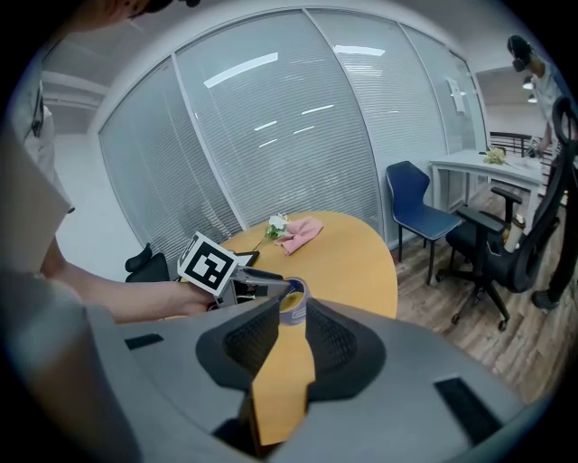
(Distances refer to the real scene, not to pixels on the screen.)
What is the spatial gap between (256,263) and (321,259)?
24.0 cm

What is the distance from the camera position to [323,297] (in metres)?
0.269

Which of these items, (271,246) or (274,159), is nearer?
(271,246)

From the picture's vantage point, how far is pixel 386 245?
1.182m

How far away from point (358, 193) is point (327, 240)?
698 mm

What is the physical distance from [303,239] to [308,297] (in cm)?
27.1

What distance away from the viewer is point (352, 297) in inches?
9.60

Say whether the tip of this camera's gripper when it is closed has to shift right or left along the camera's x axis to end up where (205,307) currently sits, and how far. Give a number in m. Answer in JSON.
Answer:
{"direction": "left", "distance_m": 0.129}

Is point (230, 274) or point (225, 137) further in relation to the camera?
point (225, 137)

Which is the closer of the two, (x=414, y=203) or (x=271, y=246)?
(x=271, y=246)

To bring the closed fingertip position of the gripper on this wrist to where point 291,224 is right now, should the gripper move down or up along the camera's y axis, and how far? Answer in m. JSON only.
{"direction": "up", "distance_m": 0.081}

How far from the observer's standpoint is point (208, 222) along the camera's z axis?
0.938 metres

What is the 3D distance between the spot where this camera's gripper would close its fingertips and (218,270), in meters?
0.114

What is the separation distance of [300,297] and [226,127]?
3.325ft

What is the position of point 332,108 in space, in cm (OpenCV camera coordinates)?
(27.4, -81.0, 70.2)

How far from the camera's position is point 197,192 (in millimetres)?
847

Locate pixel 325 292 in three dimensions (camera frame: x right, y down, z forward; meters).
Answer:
(0.075, 0.133, 0.280)

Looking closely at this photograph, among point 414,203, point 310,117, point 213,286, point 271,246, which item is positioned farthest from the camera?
point 414,203

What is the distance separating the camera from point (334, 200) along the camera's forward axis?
0.953 metres

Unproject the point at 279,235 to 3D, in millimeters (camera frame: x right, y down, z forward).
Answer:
(-50, 17, 572)

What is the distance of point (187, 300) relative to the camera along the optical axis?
162mm

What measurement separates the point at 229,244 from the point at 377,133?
1278 millimetres

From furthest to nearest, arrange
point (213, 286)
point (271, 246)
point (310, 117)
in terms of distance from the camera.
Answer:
point (310, 117), point (271, 246), point (213, 286)

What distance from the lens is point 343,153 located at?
826 mm

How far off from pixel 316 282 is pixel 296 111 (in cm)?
96.4

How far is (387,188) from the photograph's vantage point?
3.042ft

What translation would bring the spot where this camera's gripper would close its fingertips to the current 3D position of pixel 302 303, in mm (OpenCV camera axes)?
(28, 77, 124)
